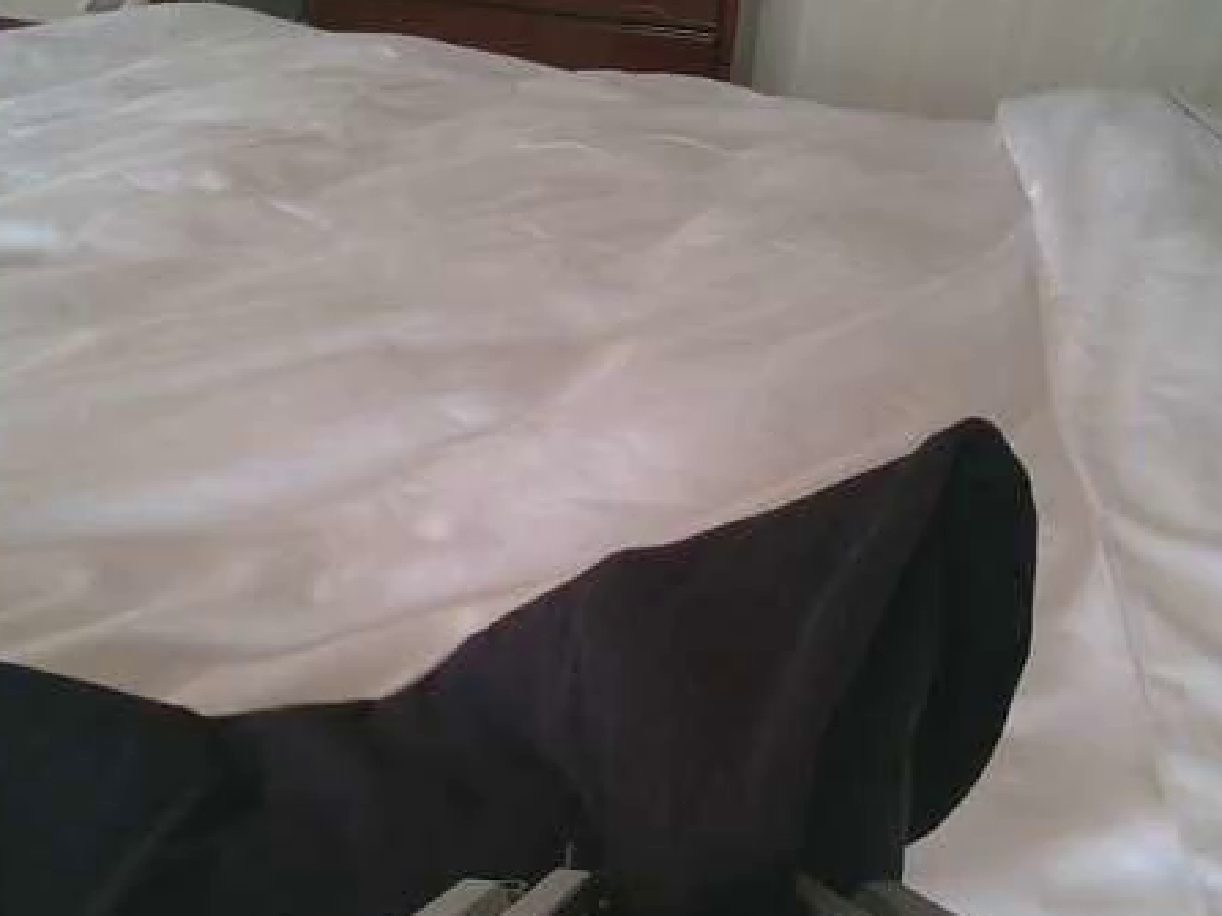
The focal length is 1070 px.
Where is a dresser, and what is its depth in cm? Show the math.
Location: (556, 6)
Endpoints: (307, 15), (739, 15)
Size in pixels = 739 − 307 = 432 px
Physical size ≈ 114.6 cm
Distance from the camera = focal length × physical size ÷ size in pixels = 1070 × 114.6 ÷ 432 = 283.8 cm
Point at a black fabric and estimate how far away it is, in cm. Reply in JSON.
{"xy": [39, 895], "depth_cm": 27.9}
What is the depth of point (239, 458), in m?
0.506
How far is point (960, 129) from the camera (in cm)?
124.3
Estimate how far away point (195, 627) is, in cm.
41.7
